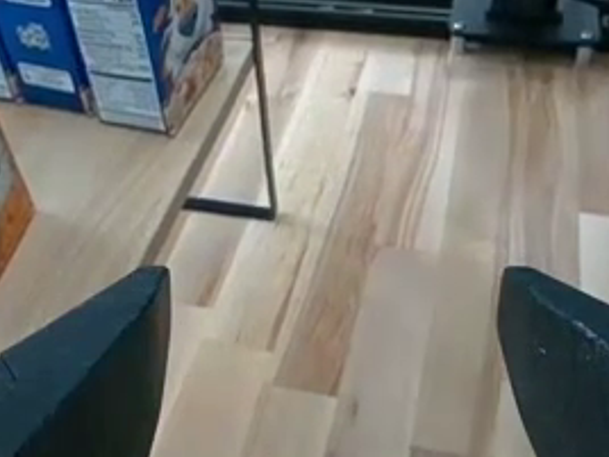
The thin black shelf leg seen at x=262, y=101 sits 54 cm from the camera.
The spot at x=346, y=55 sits 66 cm from the camera.
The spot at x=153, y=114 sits 35 cm from the camera.
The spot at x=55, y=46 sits 35 cm from the camera.
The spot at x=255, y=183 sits 55 cm from the camera.
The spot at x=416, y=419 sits 42 cm from the camera.
